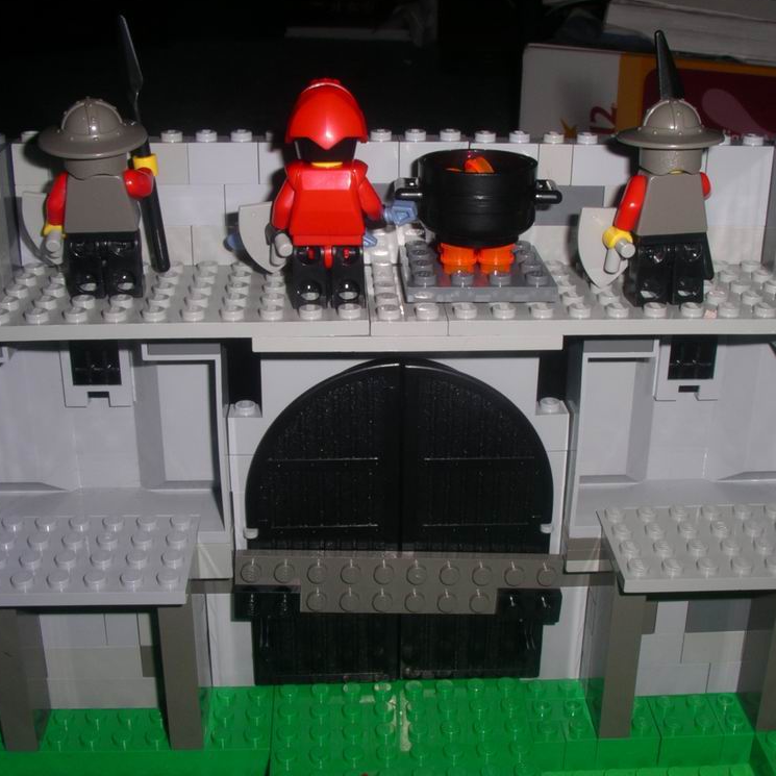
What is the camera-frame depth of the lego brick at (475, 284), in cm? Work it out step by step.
Edges: (399, 274), (551, 274)
True size across the view ~ 3.4 cm
Size in pixels = 551 - 399 = 152 px
Focal length ~ 1140 px
Depth = focal length * true size / size in pixels = 1140 * 3.4 / 152 = 25.5 cm
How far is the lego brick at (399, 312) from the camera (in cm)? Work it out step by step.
Edges: (369, 317), (446, 317)
True size across the view ~ 1.7 cm
Size in pixels = 446 - 369 = 77 px
Depth = focal length * true size / size in pixels = 1140 * 1.7 / 77 = 25.2 cm
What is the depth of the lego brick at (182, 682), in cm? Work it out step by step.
Edges: (175, 606), (185, 749)
True size across the view ~ 3.4 cm
Size in pixels = sqrt((185 - 175)**2 + (749 - 606)**2) = 143 px
Depth = focal length * true size / size in pixels = 1140 * 3.4 / 143 = 27.1 cm
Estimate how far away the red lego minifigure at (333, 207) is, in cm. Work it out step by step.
Edges: (327, 78), (327, 306)
True size across the view ~ 4.7 cm
Size in pixels = 306 - 78 = 228 px
Depth = focal length * true size / size in pixels = 1140 * 4.7 / 228 = 23.5 cm
